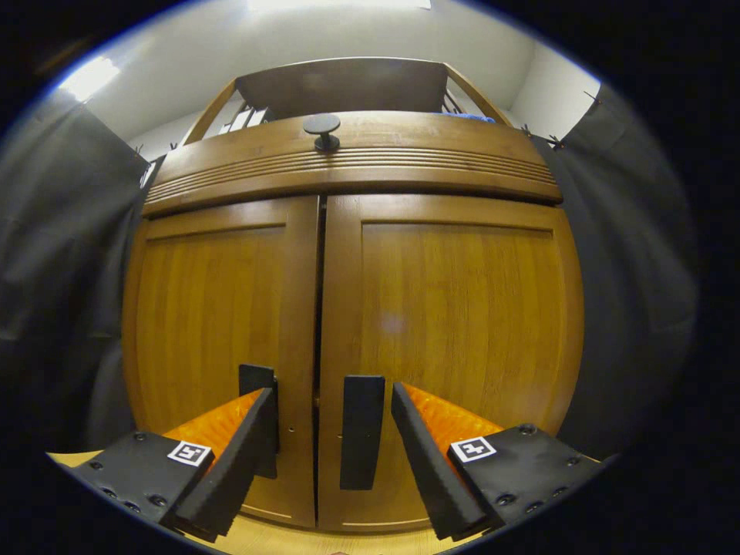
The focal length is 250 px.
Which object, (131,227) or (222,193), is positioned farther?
(131,227)

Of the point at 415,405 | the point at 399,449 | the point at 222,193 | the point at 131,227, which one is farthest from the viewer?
the point at 131,227

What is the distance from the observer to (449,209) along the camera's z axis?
0.778 feet

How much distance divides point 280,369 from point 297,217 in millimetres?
172

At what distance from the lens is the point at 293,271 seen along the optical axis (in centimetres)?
22.6

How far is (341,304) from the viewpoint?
0.713 ft

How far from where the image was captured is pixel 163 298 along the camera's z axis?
0.216 meters

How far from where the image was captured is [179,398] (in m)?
0.191

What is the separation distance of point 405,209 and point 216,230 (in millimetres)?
208

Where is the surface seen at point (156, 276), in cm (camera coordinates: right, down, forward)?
(-26.0, -0.4, 22.1)

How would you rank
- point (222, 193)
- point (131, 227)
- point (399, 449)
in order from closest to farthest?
point (399, 449), point (222, 193), point (131, 227)

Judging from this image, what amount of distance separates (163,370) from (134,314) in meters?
0.095

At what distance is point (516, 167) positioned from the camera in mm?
249

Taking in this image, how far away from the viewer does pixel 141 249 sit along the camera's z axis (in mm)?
225

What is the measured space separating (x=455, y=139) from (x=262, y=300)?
31.8 centimetres

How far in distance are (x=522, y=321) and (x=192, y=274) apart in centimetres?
35.4

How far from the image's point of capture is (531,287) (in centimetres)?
21.7

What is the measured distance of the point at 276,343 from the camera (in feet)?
0.695

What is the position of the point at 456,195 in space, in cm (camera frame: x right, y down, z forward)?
(9.9, -10.2, 24.9)

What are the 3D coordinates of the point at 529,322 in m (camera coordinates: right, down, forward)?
(0.164, 0.049, 0.209)

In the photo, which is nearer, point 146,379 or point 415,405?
point 415,405

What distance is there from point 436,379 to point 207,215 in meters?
0.317

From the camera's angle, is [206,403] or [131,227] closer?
[206,403]
